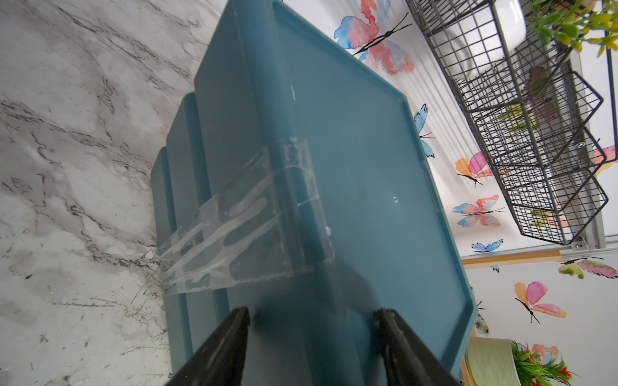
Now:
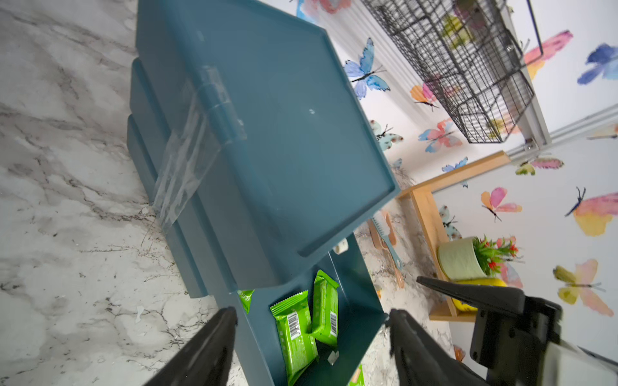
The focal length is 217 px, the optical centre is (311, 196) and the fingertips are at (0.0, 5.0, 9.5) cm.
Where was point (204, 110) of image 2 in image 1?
[278, 202]
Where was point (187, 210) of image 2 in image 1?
[202, 292]
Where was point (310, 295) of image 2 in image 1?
out of view
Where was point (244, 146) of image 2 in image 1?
[330, 275]
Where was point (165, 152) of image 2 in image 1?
[195, 213]
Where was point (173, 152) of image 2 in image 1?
[207, 221]
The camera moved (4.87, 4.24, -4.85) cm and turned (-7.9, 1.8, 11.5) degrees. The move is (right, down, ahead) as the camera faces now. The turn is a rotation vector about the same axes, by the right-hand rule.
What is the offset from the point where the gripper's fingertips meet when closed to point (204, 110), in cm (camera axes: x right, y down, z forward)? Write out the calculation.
Same point in image 1: (278, 202)
Lens distortion: small
Without the rotation = (278, 202) rotated by (7.9, -1.8, -11.5) degrees = (270, 179)
Parallax in y = 179 - 110 = 69 px
Pixels from centre = 179 - 196 = -17 px
Depth = (focal length * move down - pixels from centre * move ahead) / parallax = (217 * 4.24 - (-17) * (-4.85)) / 69 = (920.08 - 82.45) / 69 = 837.63 / 69 = 12.1 cm
Right of the camera ≈ -6.0 cm
Down from the camera ≈ -4.5 cm
Offset = (right, down, depth) - fingertips = (-6.0, -4.5, 12.1) - (0.0, 5.0, 9.5) = (-6.0, -9.5, 2.6) cm
Between the fingers? no
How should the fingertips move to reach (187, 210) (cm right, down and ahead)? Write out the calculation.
Same point in image 1: (202, 292)
Lens distortion: small
Without the rotation = (202, 292) rotated by (7.9, -1.8, -11.5) degrees = (217, 279)
Parallax in y = 279 - 210 = 69 px
Pixels from centre = 279 - 196 = 83 px
Depth = (focal length * move down - pixels from centre * move ahead) / parallax = (217 * 4.24 - 83 * (-4.85)) / 69 = (920.08 - (-402.55)) / 69 = 1322.63 / 69 = 19.2 cm
Right of the camera ≈ -11.1 cm
Down from the camera ≈ 1.1 cm
Offset = (right, down, depth) - fingertips = (-11.1, 1.1, 19.2) - (0.0, 5.0, 9.5) = (-11.1, -3.9, 9.7) cm
Between the fingers? no
